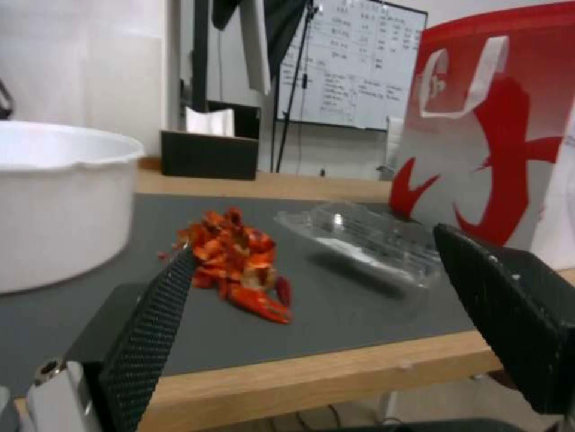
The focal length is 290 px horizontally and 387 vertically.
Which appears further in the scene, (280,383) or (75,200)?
(75,200)

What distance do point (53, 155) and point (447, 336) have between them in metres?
0.52

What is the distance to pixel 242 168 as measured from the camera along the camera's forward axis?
2.425 feet

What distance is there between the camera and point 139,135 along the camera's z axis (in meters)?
0.71

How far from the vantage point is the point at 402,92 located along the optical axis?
9.635 feet

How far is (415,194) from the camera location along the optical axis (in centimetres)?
60.9

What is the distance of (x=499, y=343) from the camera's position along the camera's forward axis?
8.4cm

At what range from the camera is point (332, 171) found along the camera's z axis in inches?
124.25

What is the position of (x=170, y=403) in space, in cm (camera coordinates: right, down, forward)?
(-7.7, 9.2, 19.2)

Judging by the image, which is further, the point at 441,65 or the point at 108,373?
the point at 441,65

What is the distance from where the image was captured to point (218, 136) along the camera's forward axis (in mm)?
697

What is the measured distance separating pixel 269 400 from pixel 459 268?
0.16 metres

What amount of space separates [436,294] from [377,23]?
2806 mm

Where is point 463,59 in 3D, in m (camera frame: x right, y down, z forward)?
(0.305, -0.204, 0.495)

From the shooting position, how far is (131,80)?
673 mm

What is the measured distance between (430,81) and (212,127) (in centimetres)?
51.0

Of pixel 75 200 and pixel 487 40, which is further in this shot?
pixel 487 40

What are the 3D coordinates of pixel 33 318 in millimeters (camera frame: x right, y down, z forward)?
(-207, 62, 237)

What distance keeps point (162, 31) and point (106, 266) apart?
556 millimetres

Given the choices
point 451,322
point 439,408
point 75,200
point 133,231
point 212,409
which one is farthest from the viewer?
point 439,408

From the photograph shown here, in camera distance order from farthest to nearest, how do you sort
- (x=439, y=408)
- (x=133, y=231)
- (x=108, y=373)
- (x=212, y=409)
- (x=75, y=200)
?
1. (x=439, y=408)
2. (x=133, y=231)
3. (x=75, y=200)
4. (x=212, y=409)
5. (x=108, y=373)

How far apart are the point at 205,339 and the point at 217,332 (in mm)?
13

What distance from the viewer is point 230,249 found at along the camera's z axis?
1.178 ft
